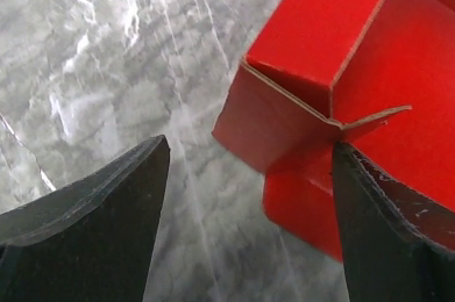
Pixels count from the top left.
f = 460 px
**Question:** Is the gripper to the left of the paper box near (382, 54) in the image? Write 1 for yes and 0 for no.
**Answer:** 1

**Question:** how much further does the gripper need to advance to be level with the paper box near (382, 54)
In mm, please. Number only.
**Answer:** 67

